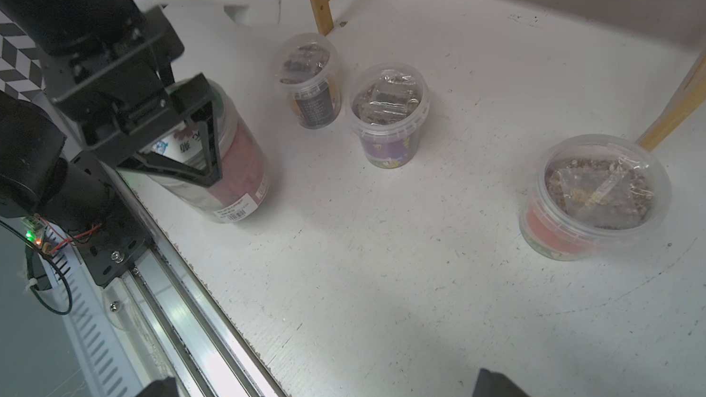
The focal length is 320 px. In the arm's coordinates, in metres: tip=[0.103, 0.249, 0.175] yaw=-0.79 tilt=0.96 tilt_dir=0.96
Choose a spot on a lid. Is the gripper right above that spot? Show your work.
Lid: at (391, 96)
Going straight down, the gripper lands at: (363, 386)
Error right in the picture: about 0.044 m
Error up in the picture: about 0.201 m
Picture right, in the arm's axes = (cos(yaw), sin(yaw)) = (cos(-0.79), sin(-0.79)) = (0.704, -0.710)
Picture up, in the arm's axes = (-sin(yaw), cos(yaw)) = (0.710, 0.704)
Move = error right * picture right + error up * picture up = 0.044 * (0.704, -0.710) + 0.201 * (0.710, 0.704) = (0.174, 0.110) m
Goal = tip + move = (0.103, 0.249) + (0.174, 0.110) = (0.277, 0.359) m
Distance to move = sqrt(0.174^2 + 0.110^2) = 0.206 m
Lined up (within 0.02 m)? 0.206 >= 0.02, so no
